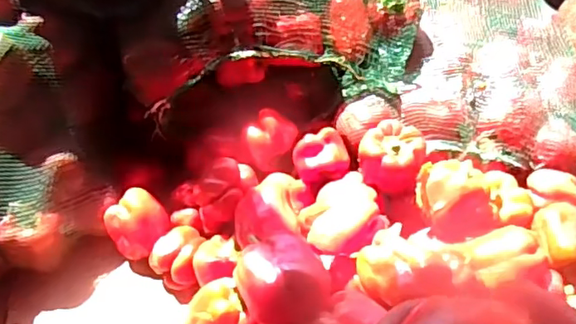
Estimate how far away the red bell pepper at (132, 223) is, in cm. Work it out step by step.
Opposite edges: (116, 248), (162, 206)
Physical size: about 10.3 cm
Size in the image = sqrt((162 - 116)^2 + (248 - 206)^2) = 62 px
Focal length: about 560 px
Depth = focal length * physical size / size in the image = 560 * 10.3 / 62 = 93.0 cm
